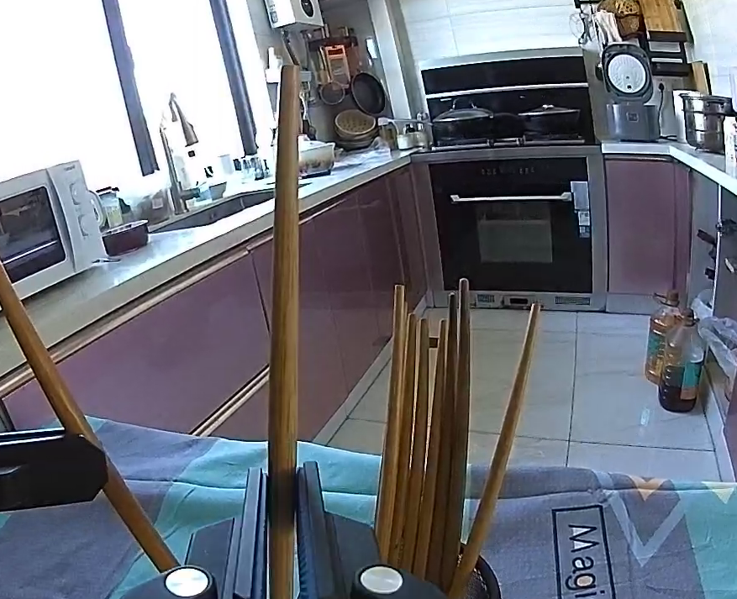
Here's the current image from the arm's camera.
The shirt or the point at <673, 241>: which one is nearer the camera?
shirt not found
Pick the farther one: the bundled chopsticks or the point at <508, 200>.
point at <508, 200>
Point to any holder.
<480, 595>
